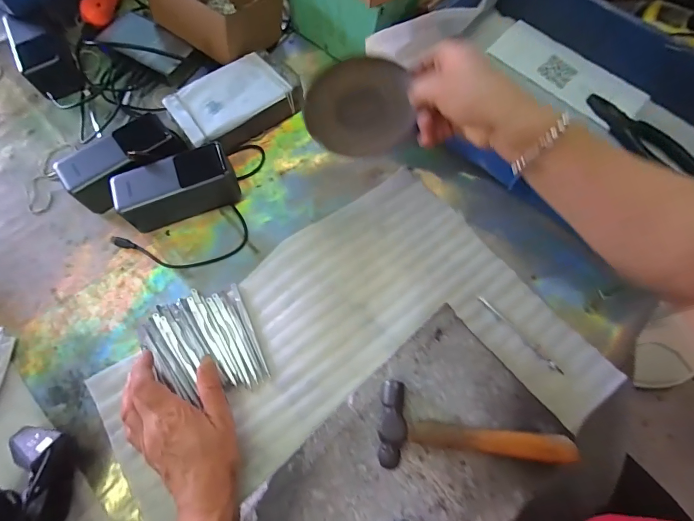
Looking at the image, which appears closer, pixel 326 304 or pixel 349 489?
pixel 349 489

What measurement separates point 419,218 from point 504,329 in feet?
0.499

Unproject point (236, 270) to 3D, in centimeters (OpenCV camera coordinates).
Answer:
(-12.7, 1.1, 42.5)

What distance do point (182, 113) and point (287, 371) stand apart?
337mm

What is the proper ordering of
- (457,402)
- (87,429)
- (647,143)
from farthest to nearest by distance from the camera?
(647,143)
(87,429)
(457,402)

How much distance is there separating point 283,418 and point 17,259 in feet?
1.180

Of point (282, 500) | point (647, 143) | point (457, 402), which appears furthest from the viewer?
point (647, 143)

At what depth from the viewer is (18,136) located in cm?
49.8

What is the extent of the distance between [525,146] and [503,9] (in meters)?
0.410

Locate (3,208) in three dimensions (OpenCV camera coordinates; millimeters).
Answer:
(-428, -65, 452)

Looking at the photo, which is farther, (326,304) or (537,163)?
(326,304)

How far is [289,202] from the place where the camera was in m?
0.460

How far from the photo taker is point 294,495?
29.5 cm

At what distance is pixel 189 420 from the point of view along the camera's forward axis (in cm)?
31.7

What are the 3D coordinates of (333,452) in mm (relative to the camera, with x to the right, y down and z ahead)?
(-11, 157, 307)

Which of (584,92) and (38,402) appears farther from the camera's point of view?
(584,92)

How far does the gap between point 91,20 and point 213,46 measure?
0.197m

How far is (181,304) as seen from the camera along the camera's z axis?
0.397m

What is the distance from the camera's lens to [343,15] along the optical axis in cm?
48.5

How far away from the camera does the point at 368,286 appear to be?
0.418 metres

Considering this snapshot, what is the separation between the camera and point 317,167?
1.569 feet

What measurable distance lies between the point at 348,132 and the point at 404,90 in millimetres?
70

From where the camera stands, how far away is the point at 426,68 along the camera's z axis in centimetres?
38.5
